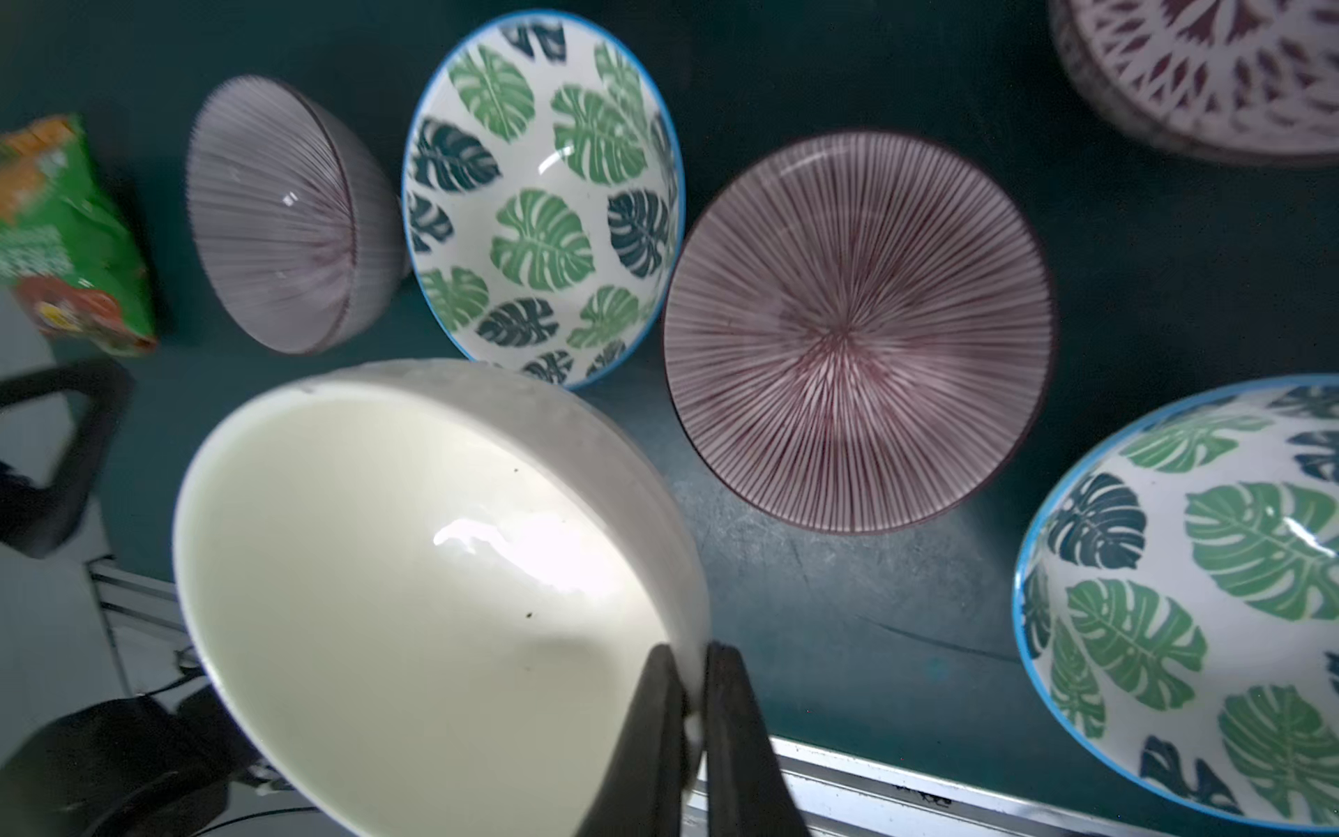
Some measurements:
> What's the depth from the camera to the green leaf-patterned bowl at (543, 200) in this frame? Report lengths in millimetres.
220mm
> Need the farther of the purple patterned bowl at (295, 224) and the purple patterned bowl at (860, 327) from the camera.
the purple patterned bowl at (295, 224)
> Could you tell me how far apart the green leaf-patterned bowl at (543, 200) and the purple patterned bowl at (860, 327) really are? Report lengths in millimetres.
152mm
